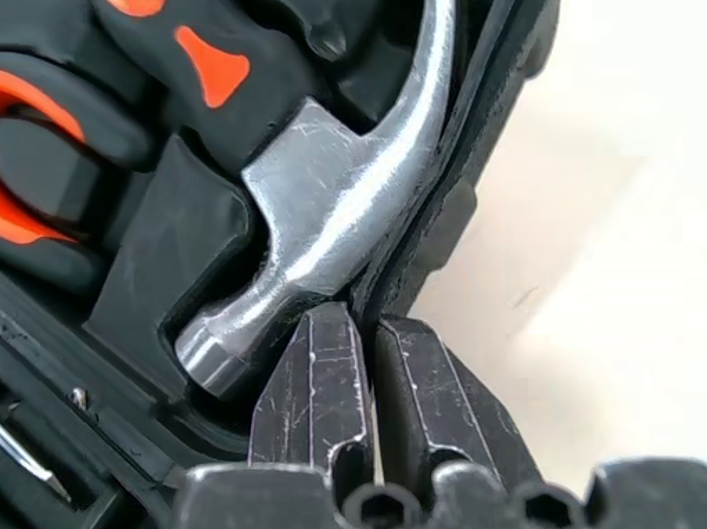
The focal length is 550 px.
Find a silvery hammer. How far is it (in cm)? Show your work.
Pixel: (329, 229)
Opposite edges: (277, 137), (388, 237)
Size in pixels = √((388 - 277)² + (237 - 137)²) = 149 px
Actual size ≈ 2.8 cm
Distance from the camera = focal length × actual size / size in pixels = 550 × 2.8 / 149 = 10.3 cm
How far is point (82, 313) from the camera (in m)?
0.133
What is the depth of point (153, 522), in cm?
13.6
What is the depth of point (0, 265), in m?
0.141
